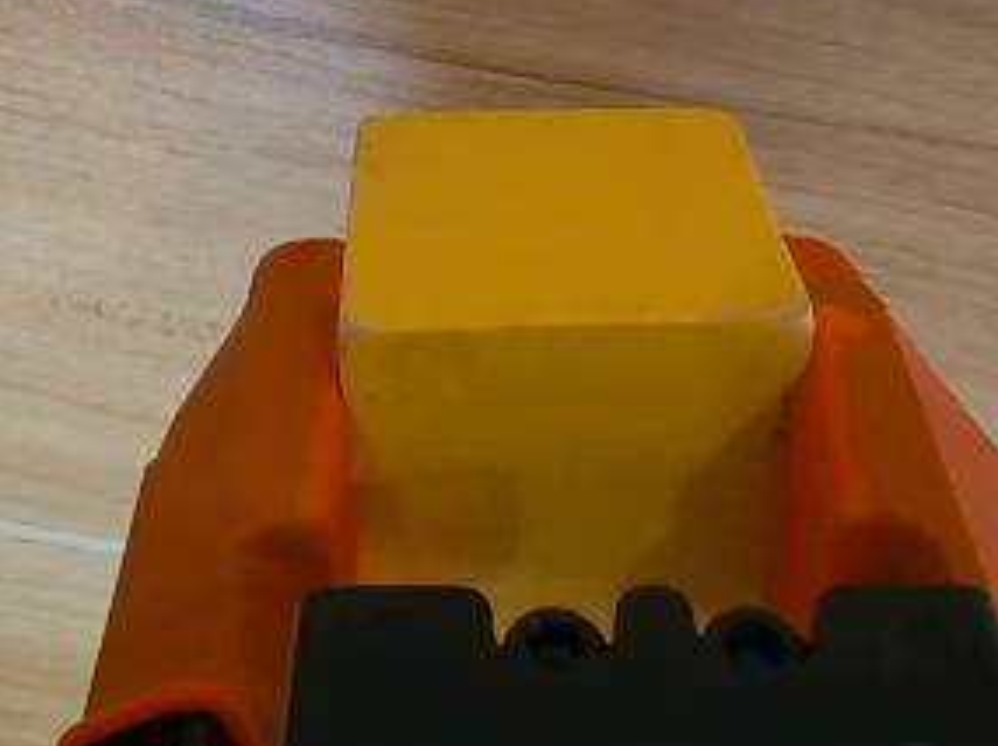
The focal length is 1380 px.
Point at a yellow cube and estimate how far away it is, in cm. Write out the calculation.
Pixel: (569, 281)
Endpoints: (342, 376), (804, 361)
Span in the image = √((804 - 342)² + (376 - 361)²) = 462 px
True span ≈ 4.0 cm
Depth = focal length · true span / span in the image = 1380 · 4.0 / 462 = 11.9 cm
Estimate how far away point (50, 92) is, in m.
0.188
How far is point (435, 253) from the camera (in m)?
0.123
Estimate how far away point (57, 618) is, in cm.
23.4
